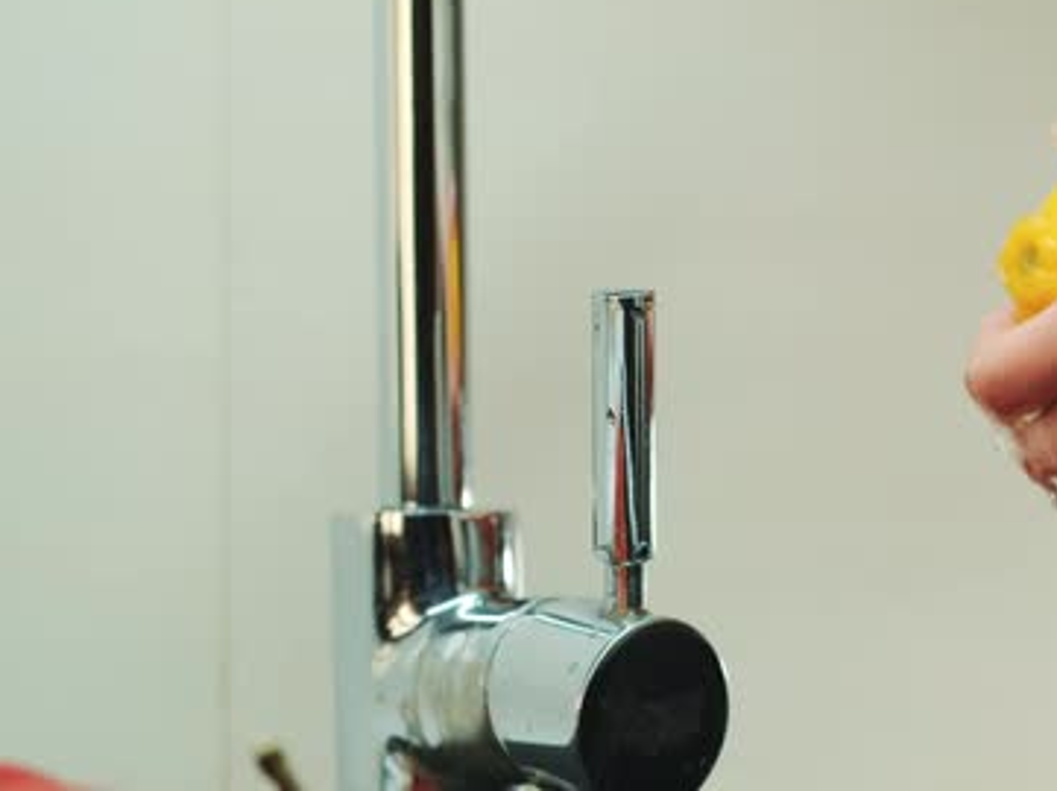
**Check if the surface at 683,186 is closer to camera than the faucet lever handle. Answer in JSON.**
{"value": false}

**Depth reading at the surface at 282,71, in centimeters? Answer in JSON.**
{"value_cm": 103}

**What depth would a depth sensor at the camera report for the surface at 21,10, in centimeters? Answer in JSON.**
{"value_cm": 99}

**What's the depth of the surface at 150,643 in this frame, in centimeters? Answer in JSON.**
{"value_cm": 101}

